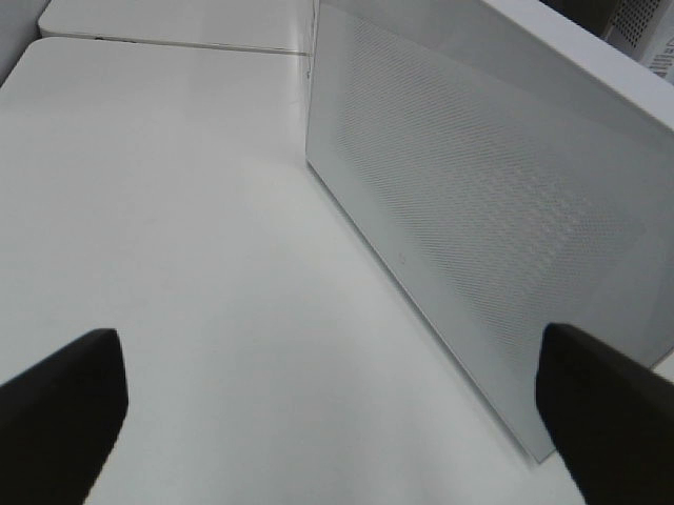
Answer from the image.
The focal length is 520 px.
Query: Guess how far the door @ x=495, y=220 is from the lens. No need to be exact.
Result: 31 cm
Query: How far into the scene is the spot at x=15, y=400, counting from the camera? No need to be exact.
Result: 9 cm
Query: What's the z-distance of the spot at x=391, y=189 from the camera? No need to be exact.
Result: 41 cm
